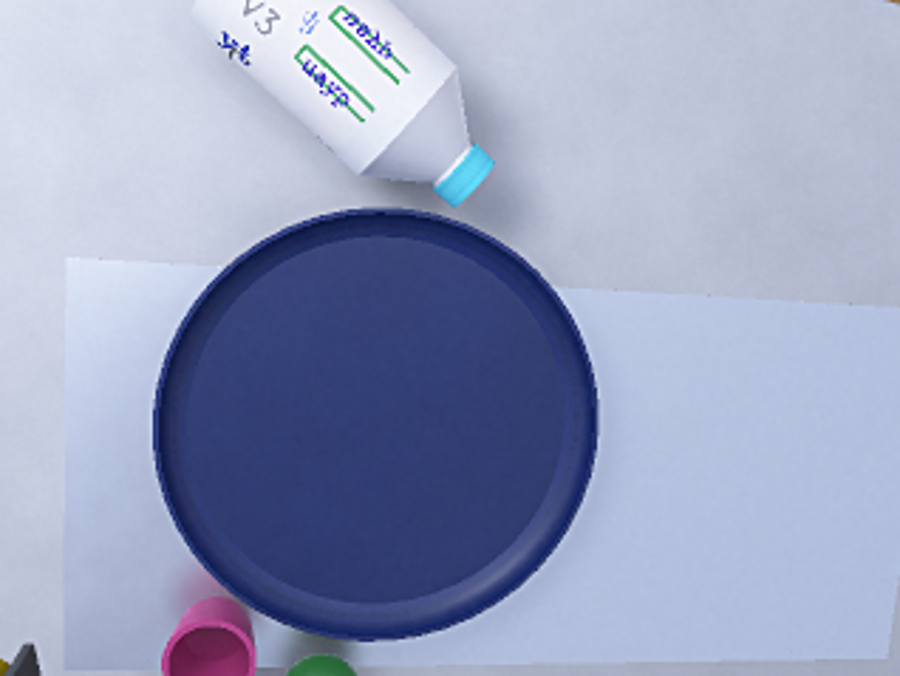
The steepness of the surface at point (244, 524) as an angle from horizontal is 0 degrees.
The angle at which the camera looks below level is 78 degrees.
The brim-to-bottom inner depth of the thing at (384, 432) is 1.5 cm.
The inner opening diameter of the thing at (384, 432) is 22.0 cm.
